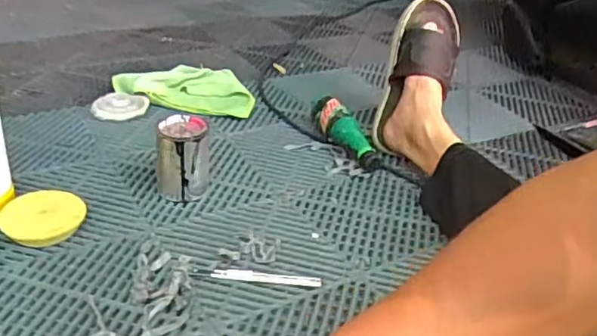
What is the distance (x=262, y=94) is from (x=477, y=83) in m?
0.47

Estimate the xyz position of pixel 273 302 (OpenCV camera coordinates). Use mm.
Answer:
(-28, 155, 675)

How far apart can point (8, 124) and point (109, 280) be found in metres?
0.43

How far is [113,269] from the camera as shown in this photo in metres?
0.70

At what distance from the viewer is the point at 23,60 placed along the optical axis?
118.0 cm

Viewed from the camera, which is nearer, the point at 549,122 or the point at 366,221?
the point at 366,221

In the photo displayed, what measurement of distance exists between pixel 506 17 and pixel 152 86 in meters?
0.80

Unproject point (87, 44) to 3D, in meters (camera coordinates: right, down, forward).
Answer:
(-0.452, -0.264, 1.252)

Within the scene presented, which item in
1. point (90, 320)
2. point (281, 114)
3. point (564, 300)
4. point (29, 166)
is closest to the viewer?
point (564, 300)

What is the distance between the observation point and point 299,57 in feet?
4.29

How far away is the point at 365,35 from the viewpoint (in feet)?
4.84

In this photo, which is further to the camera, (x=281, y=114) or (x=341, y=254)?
(x=281, y=114)

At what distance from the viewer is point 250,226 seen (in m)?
0.78

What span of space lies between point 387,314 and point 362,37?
1257 mm

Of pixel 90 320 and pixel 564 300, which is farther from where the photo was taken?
pixel 90 320

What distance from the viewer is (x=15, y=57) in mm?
1185

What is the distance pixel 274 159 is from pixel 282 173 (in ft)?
0.12

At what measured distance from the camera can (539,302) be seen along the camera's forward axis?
27.3cm

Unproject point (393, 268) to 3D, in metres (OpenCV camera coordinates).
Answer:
(0.120, 0.127, 0.741)

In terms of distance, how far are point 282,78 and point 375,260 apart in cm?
55.9

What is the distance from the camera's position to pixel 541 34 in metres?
1.30

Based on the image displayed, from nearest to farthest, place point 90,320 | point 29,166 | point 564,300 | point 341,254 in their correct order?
point 564,300
point 90,320
point 341,254
point 29,166

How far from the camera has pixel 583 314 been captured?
278 mm
